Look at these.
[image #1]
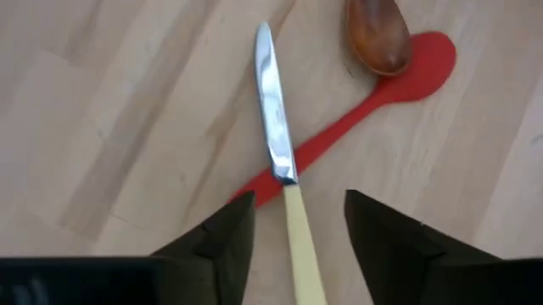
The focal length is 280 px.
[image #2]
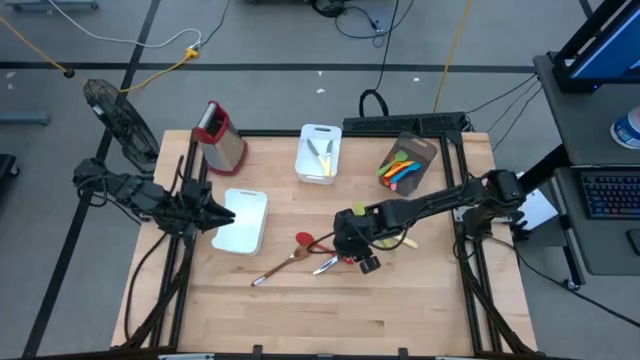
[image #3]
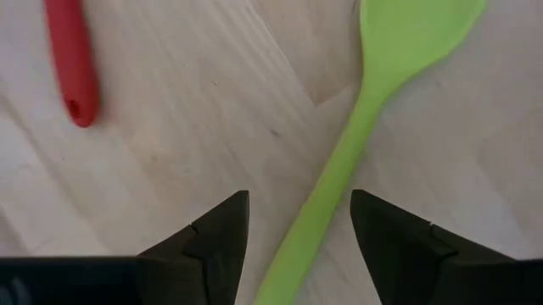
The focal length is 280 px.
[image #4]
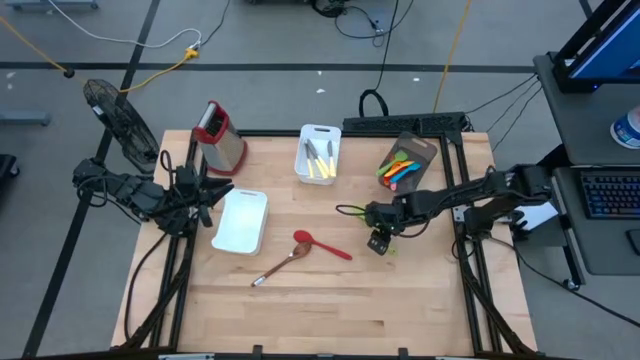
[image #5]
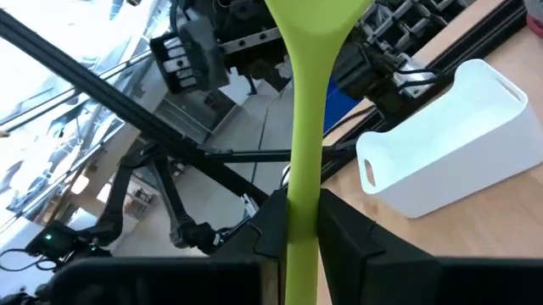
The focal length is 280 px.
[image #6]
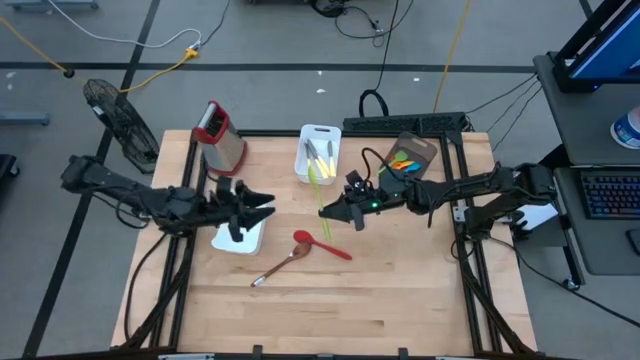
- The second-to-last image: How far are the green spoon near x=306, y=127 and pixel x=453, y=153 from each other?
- 27.3 centimetres.
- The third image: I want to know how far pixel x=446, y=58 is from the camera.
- 11.6 centimetres.
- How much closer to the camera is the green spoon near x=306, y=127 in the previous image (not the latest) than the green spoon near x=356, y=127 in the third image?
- 2.4 centimetres.
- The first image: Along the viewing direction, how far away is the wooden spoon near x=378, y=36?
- 18.1 centimetres.
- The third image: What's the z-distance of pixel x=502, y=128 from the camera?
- 11.7 centimetres.
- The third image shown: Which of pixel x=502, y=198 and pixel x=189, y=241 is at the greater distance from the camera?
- Pixel x=502, y=198.
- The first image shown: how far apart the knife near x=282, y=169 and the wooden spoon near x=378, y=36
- 10.9 centimetres.
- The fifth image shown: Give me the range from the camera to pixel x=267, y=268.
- 4.5 centimetres.
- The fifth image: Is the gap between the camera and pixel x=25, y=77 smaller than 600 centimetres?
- Yes.
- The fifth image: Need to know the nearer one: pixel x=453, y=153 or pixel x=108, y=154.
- Pixel x=453, y=153.
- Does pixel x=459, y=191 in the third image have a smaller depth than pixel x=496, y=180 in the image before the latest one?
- Yes.
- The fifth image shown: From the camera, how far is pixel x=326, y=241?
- 8.7 centimetres.
